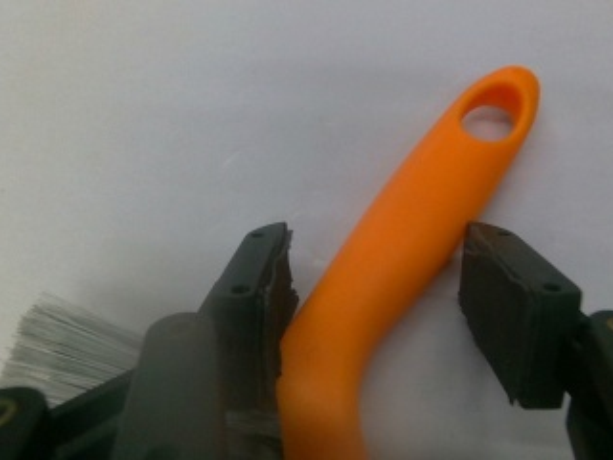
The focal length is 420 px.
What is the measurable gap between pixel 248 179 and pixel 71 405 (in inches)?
2.99

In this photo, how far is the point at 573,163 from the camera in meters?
0.119

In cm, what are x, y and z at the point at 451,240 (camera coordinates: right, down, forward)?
(3.2, 0.2, 9.0)

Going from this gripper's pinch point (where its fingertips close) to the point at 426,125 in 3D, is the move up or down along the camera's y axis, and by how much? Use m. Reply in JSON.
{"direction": "up", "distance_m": 0.041}

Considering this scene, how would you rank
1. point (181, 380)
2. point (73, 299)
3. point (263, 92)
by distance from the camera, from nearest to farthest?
1. point (181, 380)
2. point (73, 299)
3. point (263, 92)

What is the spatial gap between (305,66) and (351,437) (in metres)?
0.115

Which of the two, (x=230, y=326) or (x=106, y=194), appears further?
(x=106, y=194)

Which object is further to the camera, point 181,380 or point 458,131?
point 458,131

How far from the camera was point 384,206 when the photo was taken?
91 mm

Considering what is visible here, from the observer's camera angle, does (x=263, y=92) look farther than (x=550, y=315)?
Yes

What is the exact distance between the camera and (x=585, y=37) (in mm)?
139

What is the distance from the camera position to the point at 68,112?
0.460 ft

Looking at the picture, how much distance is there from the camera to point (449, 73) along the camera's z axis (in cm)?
13.6

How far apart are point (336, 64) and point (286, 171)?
0.045m

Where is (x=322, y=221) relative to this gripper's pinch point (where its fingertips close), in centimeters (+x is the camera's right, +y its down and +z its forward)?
(-1.3, -1.1, 0.7)

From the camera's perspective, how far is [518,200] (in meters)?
0.116

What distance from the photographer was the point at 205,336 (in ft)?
0.217

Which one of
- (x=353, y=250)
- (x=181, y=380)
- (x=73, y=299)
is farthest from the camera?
(x=73, y=299)

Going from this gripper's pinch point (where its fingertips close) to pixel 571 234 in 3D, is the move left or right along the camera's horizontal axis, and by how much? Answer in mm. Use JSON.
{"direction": "right", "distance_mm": 57}

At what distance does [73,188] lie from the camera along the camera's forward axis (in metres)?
0.128

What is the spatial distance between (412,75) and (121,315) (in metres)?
0.114

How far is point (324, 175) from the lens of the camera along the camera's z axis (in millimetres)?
124

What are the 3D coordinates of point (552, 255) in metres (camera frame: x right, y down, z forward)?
(0.067, 0.007, 0.108)

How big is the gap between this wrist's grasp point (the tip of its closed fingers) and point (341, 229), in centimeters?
1.2

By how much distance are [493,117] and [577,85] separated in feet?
0.108

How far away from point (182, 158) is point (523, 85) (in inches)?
3.85

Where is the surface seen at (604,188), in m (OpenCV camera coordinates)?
(0.088, -0.012, 0.115)
